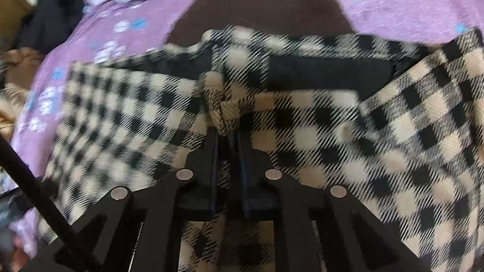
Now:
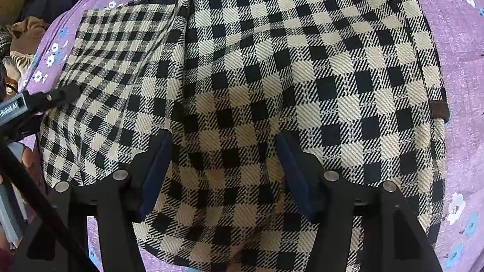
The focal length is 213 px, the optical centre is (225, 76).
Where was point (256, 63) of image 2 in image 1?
hidden
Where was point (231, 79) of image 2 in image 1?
hidden
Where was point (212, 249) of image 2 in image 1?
out of view
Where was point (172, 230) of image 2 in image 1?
out of view
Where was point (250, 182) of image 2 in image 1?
out of view
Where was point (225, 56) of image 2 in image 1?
hidden
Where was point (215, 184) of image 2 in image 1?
out of view
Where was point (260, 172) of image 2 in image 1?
out of view
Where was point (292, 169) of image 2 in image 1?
on the gripper
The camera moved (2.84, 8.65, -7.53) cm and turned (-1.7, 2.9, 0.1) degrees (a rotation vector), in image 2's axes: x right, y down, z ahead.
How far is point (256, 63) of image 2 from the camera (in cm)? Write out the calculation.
Match in image 1: hidden, so can't triangulate
Estimated depth ≈ 15.6 cm
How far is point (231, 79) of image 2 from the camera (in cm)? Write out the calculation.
Match in image 1: hidden, so can't triangulate
Estimated depth ≈ 15.8 cm
